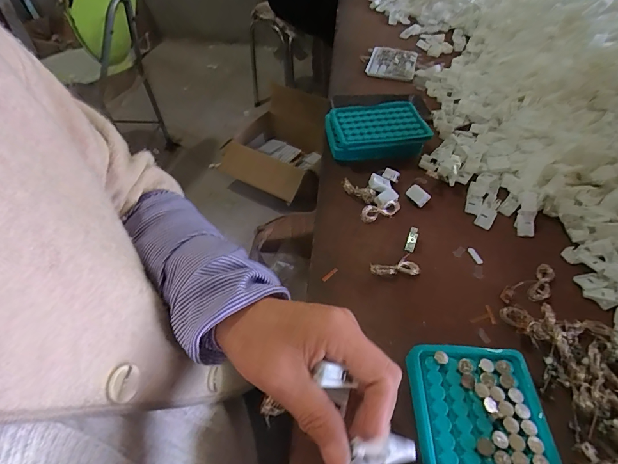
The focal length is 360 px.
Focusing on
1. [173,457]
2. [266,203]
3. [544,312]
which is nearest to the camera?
[173,457]

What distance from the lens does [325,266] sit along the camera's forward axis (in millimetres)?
401

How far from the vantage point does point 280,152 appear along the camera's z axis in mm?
1739

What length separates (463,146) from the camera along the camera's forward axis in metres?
0.537

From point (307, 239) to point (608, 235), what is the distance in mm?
760

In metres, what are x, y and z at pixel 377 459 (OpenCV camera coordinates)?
(0.039, 0.130, 0.199)

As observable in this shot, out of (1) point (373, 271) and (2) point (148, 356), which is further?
(1) point (373, 271)

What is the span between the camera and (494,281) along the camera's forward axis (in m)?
0.388

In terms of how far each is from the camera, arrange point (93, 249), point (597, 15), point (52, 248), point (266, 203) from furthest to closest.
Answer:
point (266, 203)
point (597, 15)
point (93, 249)
point (52, 248)

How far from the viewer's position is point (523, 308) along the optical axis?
35.7 cm

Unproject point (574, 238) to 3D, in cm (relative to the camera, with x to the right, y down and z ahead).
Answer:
(32.9, 0.8, 42.9)

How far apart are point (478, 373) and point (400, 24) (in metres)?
0.933

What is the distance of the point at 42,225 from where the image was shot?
0.648 feet

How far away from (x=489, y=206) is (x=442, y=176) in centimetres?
7.5

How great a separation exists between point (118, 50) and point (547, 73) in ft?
5.109

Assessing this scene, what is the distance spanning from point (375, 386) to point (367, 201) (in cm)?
29.5

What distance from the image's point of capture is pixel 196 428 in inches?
12.08

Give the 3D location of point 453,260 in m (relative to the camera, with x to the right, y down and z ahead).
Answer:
(0.170, 0.033, 0.414)

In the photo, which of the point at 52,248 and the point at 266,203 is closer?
the point at 52,248

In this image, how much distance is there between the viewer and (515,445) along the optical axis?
0.818ft

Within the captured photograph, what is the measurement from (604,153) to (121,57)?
5.578ft

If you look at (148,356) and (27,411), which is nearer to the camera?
(27,411)

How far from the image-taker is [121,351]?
0.742ft
